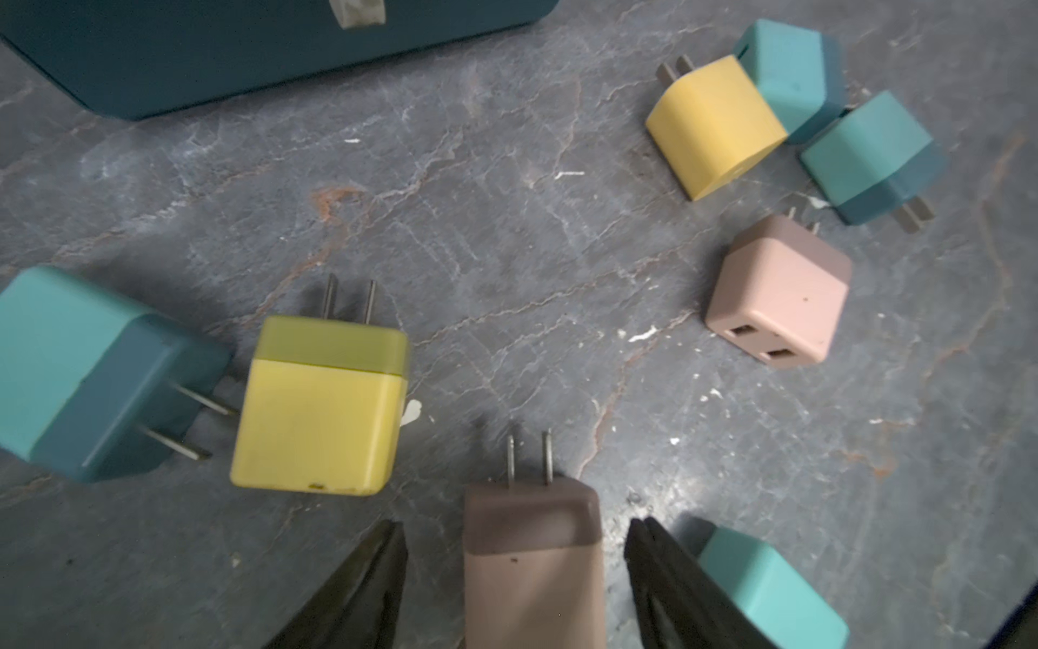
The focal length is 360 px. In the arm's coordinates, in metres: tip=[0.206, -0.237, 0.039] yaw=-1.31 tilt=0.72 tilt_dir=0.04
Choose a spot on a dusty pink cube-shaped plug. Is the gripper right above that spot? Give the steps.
Dusty pink cube-shaped plug: at (780, 293)
Spot straight below the gripper: (508, 522)
Error right in the image ≈ 0.105 m
Error up in the image ≈ 0.071 m
Image right, in the arm's axes = (cos(yaw), sin(yaw)) = (cos(-1.31), sin(-1.31)) = (0.258, -0.966)
Image up, in the arm's axes = (-sin(yaw), cos(yaw)) = (0.966, 0.258)
Move = error right · image right + error up · image up = 0.105 · (0.258, -0.966) + 0.071 · (0.966, 0.258) = (0.096, -0.083) m
New position = tip + move = (0.206, -0.237) + (0.096, -0.083) = (0.302, -0.320) m
Distance to move = √(0.096² + (-0.083)²) = 0.127 m
Lined up (within 0.02 m)? 0.127 ≥ 0.02, so no
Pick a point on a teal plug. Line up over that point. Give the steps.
Teal plug: at (110, 377)
Spot straight below the gripper: (508, 522)
Error right in the image ≈ -0.105 m
Error up in the image ≈ 0.038 m
Image right, in the arm's axes = (cos(yaw), sin(yaw)) = (cos(-1.31), sin(-1.31)) = (0.258, -0.966)
Image up, in the arm's axes = (-sin(yaw), cos(yaw)) = (0.966, 0.258)
Move = error right · image right + error up · image up = -0.105 · (0.258, -0.966) + 0.038 · (0.966, 0.258) = (0.010, 0.111) m
New position = tip + move = (0.206, -0.237) + (0.010, 0.111) = (0.216, -0.126) m
Distance to move = √(0.010² + 0.111²) = 0.111 m
Lined up to begin with (within 0.02 m)? 0.111 ≥ 0.02, so no
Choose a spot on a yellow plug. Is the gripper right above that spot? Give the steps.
Yellow plug: at (715, 129)
Spot straight below the gripper: (508, 522)
Error right in the image ≈ 0.086 m
Error up in the image ≈ 0.136 m
Image right, in the arm's axes = (cos(yaw), sin(yaw)) = (cos(-1.31), sin(-1.31)) = (0.258, -0.966)
Image up, in the arm's axes = (-sin(yaw), cos(yaw)) = (0.966, 0.258)
Move = error right · image right + error up · image up = 0.086 · (0.258, -0.966) + 0.136 · (0.966, 0.258) = (0.154, -0.048) m
New position = tip + move = (0.206, -0.237) + (0.154, -0.048) = (0.360, -0.285) m
Distance to move = √(0.154² + (-0.048)²) = 0.161 m
Lined up (within 0.02 m)? 0.161 ≥ 0.02, so no
